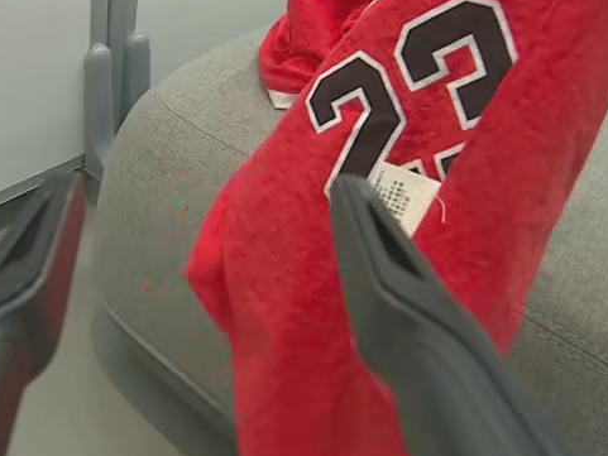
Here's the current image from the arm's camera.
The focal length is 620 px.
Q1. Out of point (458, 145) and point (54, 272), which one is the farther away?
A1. point (458, 145)

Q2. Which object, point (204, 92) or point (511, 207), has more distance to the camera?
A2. point (204, 92)

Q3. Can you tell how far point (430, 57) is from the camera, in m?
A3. 0.240 metres

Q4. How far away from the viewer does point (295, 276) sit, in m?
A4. 0.287 metres

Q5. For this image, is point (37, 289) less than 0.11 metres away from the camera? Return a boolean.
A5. true

